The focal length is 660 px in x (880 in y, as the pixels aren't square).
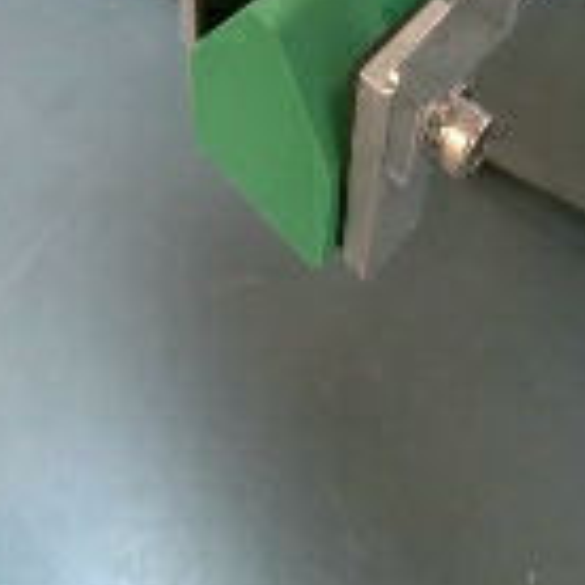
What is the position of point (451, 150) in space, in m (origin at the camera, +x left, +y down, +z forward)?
(-0.025, -0.017, 0.107)

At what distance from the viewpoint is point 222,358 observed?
0.23 meters

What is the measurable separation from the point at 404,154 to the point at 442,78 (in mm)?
11

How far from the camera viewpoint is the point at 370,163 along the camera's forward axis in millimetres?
115

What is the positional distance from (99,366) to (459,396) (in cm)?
12.5

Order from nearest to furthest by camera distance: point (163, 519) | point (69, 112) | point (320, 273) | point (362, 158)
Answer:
point (362, 158) < point (163, 519) < point (320, 273) < point (69, 112)

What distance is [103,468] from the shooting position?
212 mm

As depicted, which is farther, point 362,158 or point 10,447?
point 10,447

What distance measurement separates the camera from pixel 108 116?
0.940 feet

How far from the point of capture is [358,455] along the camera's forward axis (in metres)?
0.22

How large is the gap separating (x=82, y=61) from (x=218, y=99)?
0.19m

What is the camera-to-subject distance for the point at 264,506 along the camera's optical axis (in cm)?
20.9

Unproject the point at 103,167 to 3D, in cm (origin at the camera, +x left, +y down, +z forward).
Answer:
(7.9, -3.9, 27.3)

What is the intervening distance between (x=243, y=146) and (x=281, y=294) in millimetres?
113

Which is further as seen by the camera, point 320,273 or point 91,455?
point 320,273

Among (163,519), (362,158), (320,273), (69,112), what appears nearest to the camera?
(362,158)

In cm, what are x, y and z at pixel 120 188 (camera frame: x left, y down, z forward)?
(7.0, -3.2, 26.8)

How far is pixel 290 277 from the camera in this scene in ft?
0.82

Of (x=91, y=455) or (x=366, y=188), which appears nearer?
(x=366, y=188)

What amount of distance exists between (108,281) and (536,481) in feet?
0.52

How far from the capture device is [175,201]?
0.27 metres

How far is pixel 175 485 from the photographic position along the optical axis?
21.1 centimetres

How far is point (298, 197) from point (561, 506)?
5.30 inches
